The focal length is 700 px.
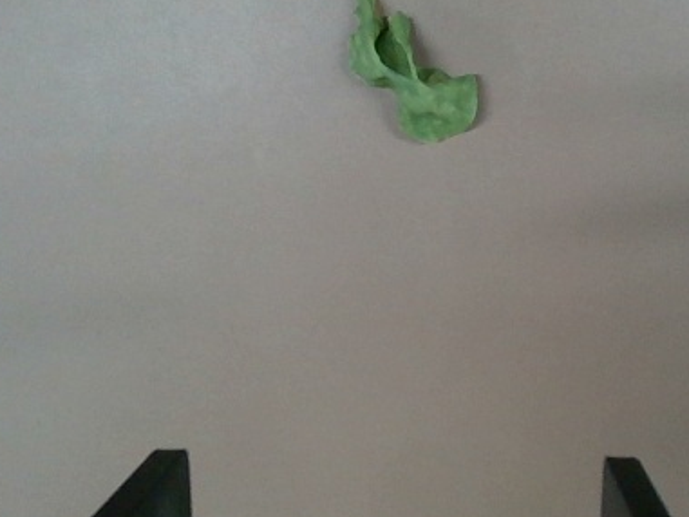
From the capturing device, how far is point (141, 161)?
1.916 ft

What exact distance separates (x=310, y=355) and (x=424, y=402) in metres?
0.11

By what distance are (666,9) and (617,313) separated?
243 mm

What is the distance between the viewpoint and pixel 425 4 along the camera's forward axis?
515 millimetres

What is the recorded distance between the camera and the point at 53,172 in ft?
1.96

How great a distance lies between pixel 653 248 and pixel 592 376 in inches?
4.81

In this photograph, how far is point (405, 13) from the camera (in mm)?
519

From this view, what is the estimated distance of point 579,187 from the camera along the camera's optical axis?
53.5 centimetres

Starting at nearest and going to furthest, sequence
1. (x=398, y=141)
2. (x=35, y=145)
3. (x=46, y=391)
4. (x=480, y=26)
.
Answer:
(x=480, y=26) → (x=398, y=141) → (x=35, y=145) → (x=46, y=391)

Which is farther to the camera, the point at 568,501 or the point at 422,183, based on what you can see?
the point at 568,501

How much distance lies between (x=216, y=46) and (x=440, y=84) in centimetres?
17.7

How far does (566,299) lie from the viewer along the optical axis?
0.56 meters

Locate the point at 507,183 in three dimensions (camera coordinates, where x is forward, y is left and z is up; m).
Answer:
(0.543, -0.129, 0.060)

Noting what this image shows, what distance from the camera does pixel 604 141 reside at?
1.710 ft

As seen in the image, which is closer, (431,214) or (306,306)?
(431,214)

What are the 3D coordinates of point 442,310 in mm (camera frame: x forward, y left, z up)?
(582, -82, -43)

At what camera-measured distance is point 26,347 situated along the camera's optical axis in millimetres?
649

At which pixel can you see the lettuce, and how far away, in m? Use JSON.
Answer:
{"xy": [409, 89], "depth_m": 0.497}
